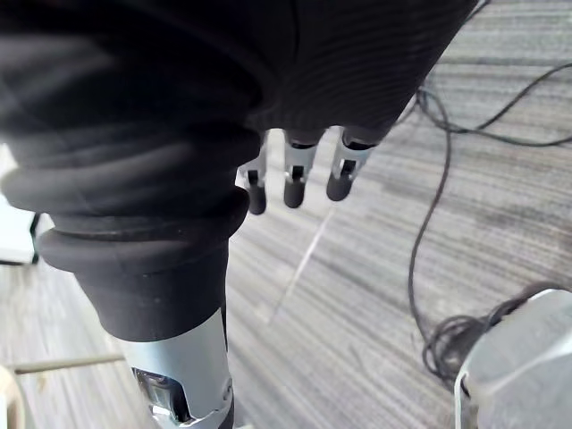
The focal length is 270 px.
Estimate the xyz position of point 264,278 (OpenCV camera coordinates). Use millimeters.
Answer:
(-34, 133, 678)

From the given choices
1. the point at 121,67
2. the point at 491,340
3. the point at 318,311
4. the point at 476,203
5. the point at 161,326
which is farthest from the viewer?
the point at 318,311

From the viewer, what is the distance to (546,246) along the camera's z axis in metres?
0.392

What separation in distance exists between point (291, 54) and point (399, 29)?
0.081 feet

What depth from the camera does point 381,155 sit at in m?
0.563

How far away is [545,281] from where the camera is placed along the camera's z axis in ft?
1.259

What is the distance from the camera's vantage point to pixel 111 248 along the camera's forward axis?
5.3 centimetres

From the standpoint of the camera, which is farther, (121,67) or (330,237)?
(330,237)

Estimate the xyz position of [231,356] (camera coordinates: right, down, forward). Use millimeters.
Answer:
(-119, 334, 692)

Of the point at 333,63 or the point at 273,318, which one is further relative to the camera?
the point at 273,318

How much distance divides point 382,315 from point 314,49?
519mm

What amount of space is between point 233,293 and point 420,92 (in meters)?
0.634

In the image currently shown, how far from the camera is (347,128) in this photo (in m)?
0.123

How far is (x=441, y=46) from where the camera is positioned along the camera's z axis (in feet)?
0.235

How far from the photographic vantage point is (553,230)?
0.391m

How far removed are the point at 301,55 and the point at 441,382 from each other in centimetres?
52.8

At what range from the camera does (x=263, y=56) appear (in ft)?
0.186

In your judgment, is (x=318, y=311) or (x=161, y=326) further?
(x=318, y=311)

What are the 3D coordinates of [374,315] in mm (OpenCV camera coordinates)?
(180, 170, 508)

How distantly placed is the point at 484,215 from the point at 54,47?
55.0 cm

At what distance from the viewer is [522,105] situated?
0.442 meters

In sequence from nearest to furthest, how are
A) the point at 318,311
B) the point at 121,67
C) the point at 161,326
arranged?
1. the point at 121,67
2. the point at 161,326
3. the point at 318,311

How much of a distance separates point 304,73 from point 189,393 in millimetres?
91
